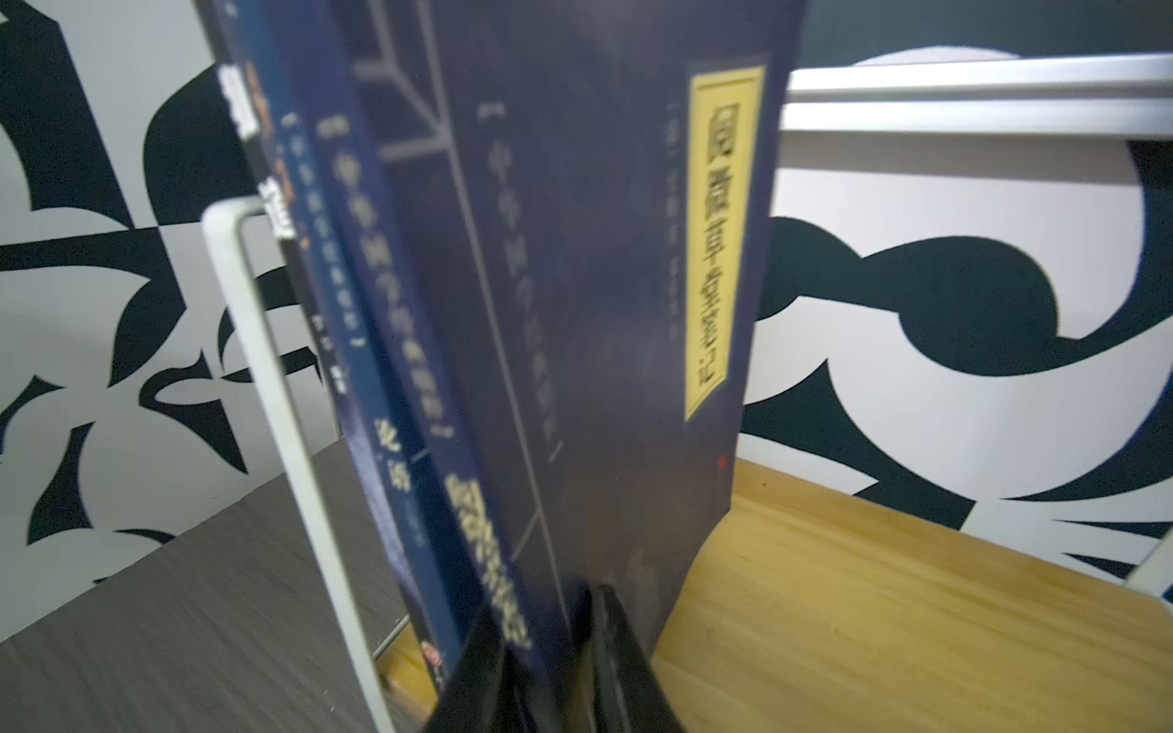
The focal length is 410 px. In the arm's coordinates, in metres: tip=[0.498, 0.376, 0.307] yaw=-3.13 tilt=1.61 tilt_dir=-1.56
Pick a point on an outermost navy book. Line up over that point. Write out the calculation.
Outermost navy book: at (547, 146)
Spot straight below the gripper: below the image
Offset right in the image ≈ -0.004 m
Offset up in the image ≈ 0.012 m
Image right, in the arm's axes = (cos(yaw), sin(yaw)) = (cos(-3.13), sin(-3.13)) = (-1.000, -0.012)
Image up, in the arm's axes = (-sin(yaw), cos(yaw)) = (0.012, -1.000)
Move = offset right × image right + offset up × image up = -0.004 × (-1.000, -0.012) + 0.012 × (0.012, -1.000) = (0.004, -0.012) m
Goal = tip + move = (0.498, 0.376) + (0.004, -0.012) = (0.502, 0.364) m
Length of the move = √(0.004² + (-0.012)²) = 0.013 m
Lined up already (within 0.02 m)? 0.013 < 0.02, so yes
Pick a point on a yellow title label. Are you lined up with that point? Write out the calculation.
Yellow title label: at (727, 93)
Spot straight below the gripper: below the image
Offset right in the image ≈ 0.043 m
Offset up in the image ≈ 0.062 m
Image right, in the arm's axes = (cos(yaw), sin(yaw)) = (cos(-3.13), sin(-3.13)) = (-1.000, -0.012)
Image up, in the arm's axes = (-sin(yaw), cos(yaw)) = (0.012, -1.000)
Move = offset right × image right + offset up × image up = 0.043 × (-1.000, -0.012) + 0.062 × (0.012, -1.000) = (-0.042, -0.063) m
Goal = tip + move = (0.498, 0.376) + (-0.042, -0.063) = (0.456, 0.313) m
Length of the move = √((-0.042)² + (-0.063)²) = 0.076 m
Lined up (within 0.02 m)? 0.076 ≥ 0.02, so no
